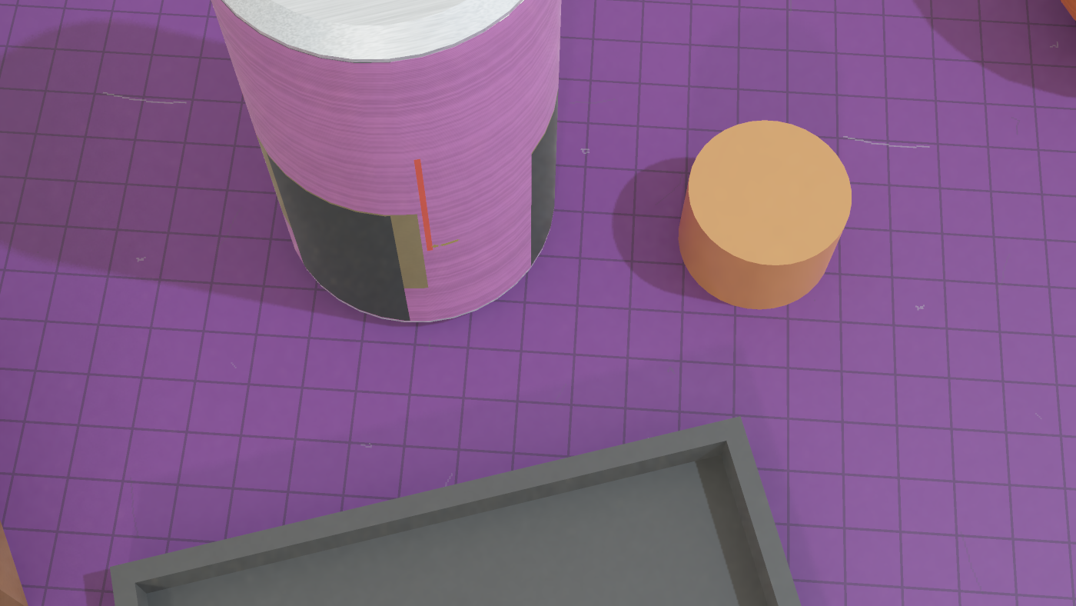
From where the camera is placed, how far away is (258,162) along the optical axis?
0.37 metres

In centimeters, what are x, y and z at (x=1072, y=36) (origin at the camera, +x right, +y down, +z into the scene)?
(14.1, -7.0, 39.1)

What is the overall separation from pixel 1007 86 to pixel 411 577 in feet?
0.65

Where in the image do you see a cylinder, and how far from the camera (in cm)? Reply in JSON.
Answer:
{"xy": [763, 214], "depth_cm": 34.1}

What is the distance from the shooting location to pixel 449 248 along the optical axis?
31.8 cm

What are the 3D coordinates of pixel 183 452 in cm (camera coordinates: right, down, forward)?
(-8.2, 3.5, 34.4)

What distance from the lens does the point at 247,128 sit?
1.241ft

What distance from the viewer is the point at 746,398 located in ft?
1.15

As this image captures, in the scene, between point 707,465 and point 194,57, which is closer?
point 707,465

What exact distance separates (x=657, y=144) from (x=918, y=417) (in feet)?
0.31

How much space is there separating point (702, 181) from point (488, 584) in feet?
0.34

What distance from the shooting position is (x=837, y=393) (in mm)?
350

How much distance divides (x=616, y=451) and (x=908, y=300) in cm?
8.5

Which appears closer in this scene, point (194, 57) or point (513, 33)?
point (513, 33)

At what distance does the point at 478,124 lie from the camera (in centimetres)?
27.8

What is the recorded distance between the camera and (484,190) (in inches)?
11.89

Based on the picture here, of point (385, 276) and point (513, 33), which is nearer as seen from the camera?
point (513, 33)

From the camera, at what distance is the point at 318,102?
0.26 m
